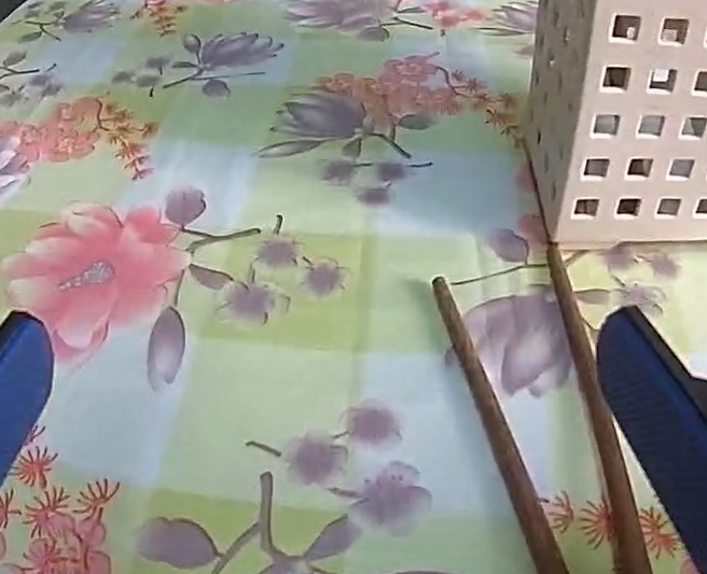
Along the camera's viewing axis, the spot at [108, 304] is 24 cm out.
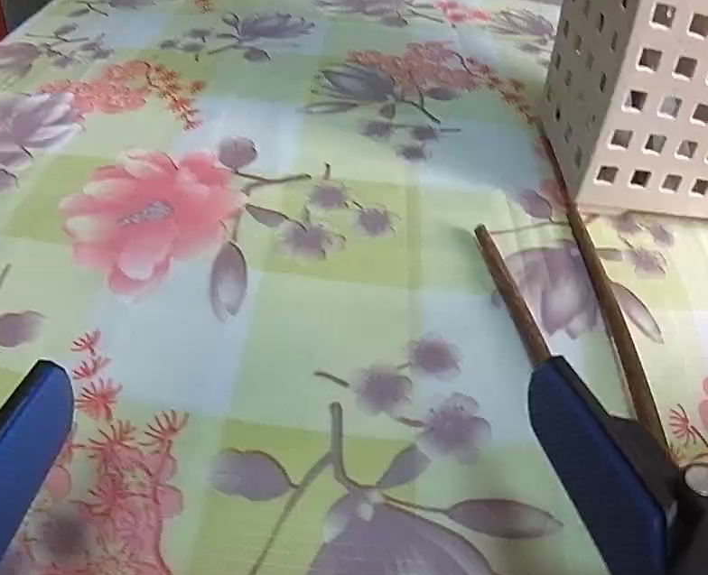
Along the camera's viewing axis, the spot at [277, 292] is 19 cm out.
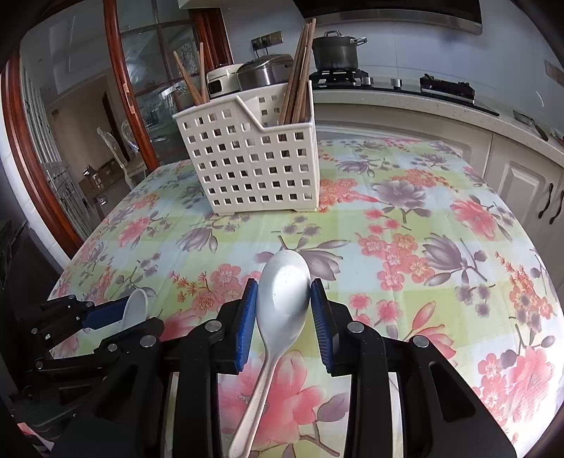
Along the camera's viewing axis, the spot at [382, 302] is 16 cm out.
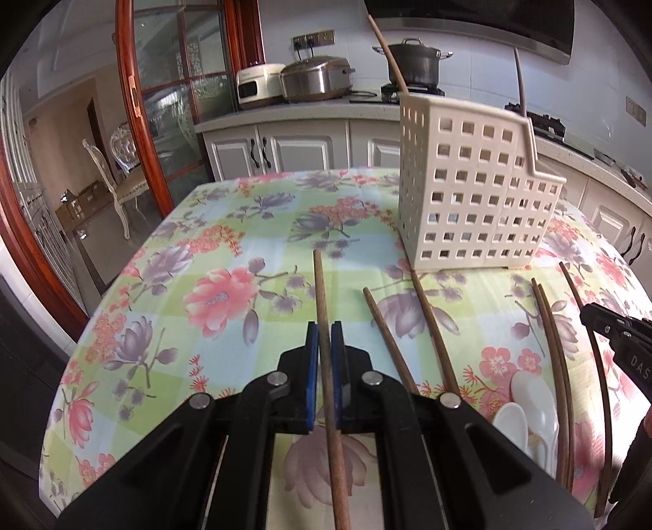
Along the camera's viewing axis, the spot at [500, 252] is 19 cm out.
